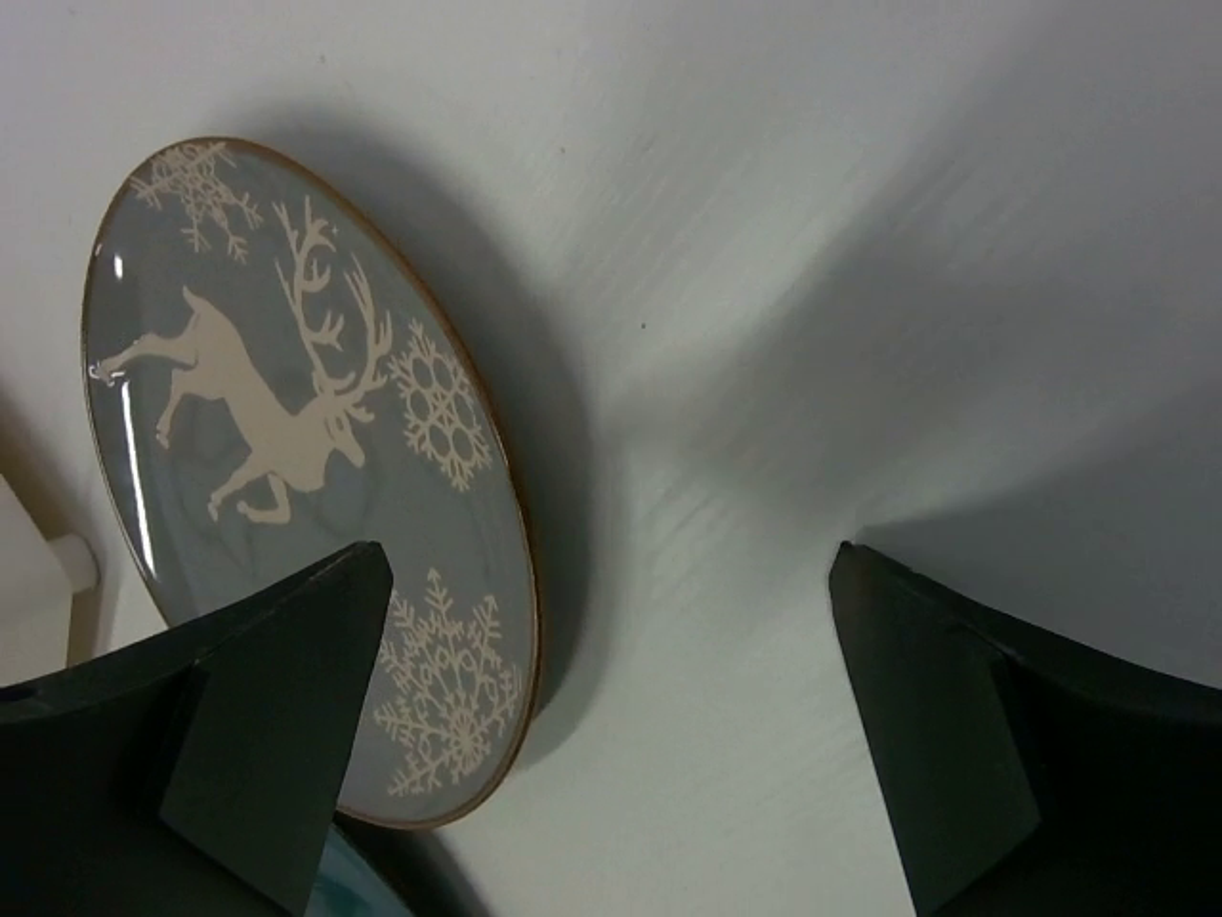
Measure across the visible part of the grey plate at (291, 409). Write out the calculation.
Actual size ~ 21.0 cm
Edges: (168, 147), (455, 816)
Apparent size = sqrt((455 - 168)**2 + (816 - 147)**2) = 728 px
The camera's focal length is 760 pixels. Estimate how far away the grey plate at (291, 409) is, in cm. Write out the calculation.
Distance = focal length * actual size / apparent size = 760 * 21.0 / 728 = 21.9 cm
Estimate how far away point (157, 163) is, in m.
0.221
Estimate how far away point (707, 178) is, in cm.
14.4
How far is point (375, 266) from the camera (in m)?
0.179
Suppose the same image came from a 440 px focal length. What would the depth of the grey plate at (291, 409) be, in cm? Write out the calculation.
Distance = focal length * actual size / apparent size = 440 * 21.0 / 728 = 12.7 cm
